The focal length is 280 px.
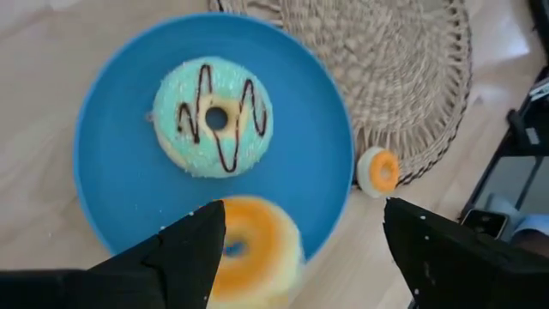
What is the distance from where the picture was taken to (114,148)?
6.83 inches

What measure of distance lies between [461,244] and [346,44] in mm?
255

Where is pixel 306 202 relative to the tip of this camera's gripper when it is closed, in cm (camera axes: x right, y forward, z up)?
(1.5, 12.8, -2.0)

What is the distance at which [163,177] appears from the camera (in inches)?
7.50

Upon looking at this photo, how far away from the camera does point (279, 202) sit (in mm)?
232

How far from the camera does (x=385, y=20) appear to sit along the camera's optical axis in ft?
1.013

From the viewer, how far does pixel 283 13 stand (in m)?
0.249

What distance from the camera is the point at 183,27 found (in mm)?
181

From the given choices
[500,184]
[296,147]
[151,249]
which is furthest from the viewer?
[500,184]

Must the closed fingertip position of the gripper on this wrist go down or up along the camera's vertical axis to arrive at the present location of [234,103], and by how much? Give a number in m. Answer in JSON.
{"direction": "up", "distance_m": 0.056}

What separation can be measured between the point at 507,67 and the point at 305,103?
426 mm

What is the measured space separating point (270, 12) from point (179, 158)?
154mm

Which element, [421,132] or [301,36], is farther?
[421,132]

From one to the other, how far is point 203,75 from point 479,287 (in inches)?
6.75

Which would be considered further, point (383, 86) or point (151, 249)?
point (383, 86)

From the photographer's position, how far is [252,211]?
18.8 centimetres

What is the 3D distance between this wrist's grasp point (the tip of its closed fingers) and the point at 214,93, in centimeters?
11.0

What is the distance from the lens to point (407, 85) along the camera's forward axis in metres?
0.325

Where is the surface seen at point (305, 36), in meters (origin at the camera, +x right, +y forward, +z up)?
(0.027, 0.259, 0.113)

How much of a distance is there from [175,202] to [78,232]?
62 mm

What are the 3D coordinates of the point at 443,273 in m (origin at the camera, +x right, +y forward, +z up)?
(0.044, 0.073, -0.031)

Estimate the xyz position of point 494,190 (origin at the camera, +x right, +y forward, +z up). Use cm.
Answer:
(33.6, 42.5, -5.0)

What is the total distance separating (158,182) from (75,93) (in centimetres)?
7.7

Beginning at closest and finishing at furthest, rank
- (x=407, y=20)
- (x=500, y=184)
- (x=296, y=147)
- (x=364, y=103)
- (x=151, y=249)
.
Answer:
(x=151, y=249), (x=296, y=147), (x=364, y=103), (x=407, y=20), (x=500, y=184)

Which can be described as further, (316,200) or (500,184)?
(500,184)

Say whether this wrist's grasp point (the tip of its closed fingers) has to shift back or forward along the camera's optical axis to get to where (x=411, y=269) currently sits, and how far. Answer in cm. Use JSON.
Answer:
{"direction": "back", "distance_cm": 2.2}

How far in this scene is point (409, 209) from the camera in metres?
0.091
